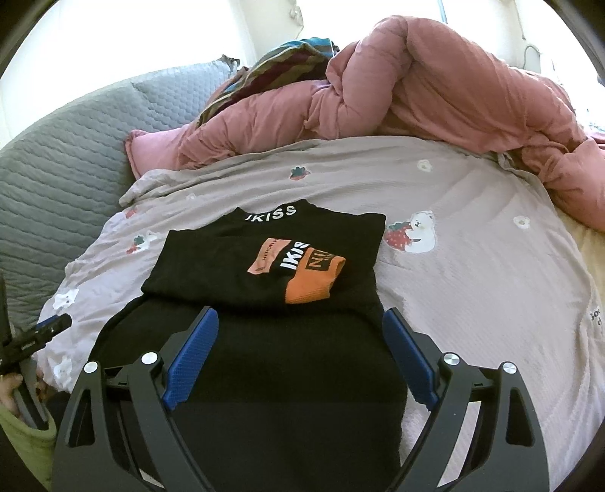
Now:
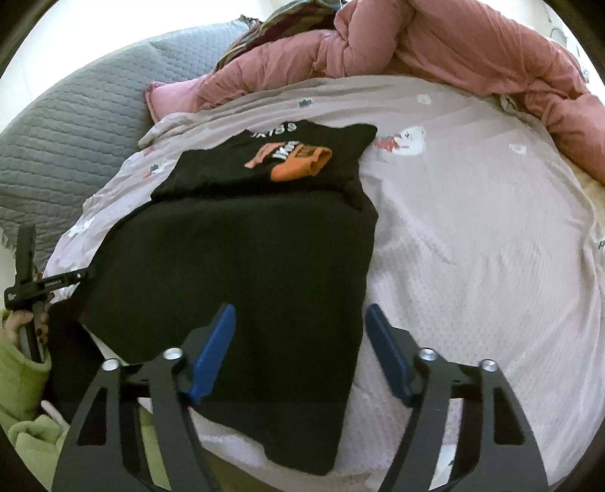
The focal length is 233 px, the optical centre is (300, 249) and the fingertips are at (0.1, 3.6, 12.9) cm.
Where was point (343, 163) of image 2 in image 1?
[361, 278]
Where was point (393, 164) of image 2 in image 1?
[409, 270]
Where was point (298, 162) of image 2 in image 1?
[313, 279]
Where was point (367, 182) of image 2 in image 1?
[387, 301]
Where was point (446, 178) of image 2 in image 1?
[462, 285]
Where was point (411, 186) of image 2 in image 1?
[431, 303]
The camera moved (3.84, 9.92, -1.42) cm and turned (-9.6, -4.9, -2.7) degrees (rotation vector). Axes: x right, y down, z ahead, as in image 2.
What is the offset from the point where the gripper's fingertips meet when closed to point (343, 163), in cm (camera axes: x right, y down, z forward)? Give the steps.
Same point in image 1: (361, 278)
Lens distortion: too large to triangulate
Estimated depth ~ 27.4 cm
Right of the camera ~ 5.4 cm
Down from the camera ~ -10.8 cm
From the fingertips = (right, down, depth) - fingertips = (5.4, -10.8, 27.4) - (0.1, 3.6, 12.9) = (5.3, -14.4, 14.5) cm
Is that point where the fingertips would close? no
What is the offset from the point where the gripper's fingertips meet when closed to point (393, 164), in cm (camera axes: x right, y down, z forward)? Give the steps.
Same point in image 1: (409, 270)
Lens distortion: too large to triangulate
Estimated depth ~ 27.0 cm
Right of the camera ~ 12.0 cm
Down from the camera ~ -10.9 cm
From the fingertips = (right, down, depth) - fingertips = (12.0, -10.9, 27.0) - (0.1, 3.6, 12.9) = (11.9, -14.5, 14.1) cm
Is that point where the fingertips would close? no
